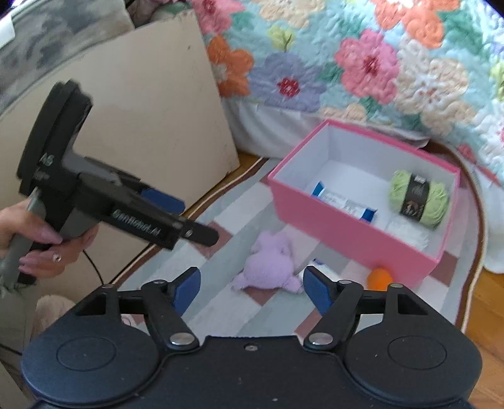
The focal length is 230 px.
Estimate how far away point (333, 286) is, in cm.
9.8
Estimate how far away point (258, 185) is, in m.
0.513
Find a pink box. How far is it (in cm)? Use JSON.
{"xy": [354, 161], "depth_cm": 46.1}
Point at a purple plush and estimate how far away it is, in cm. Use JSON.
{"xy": [268, 269], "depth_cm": 34.2}
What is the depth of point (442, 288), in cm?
28.2
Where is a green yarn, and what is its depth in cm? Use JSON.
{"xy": [436, 206], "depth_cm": 30.1}
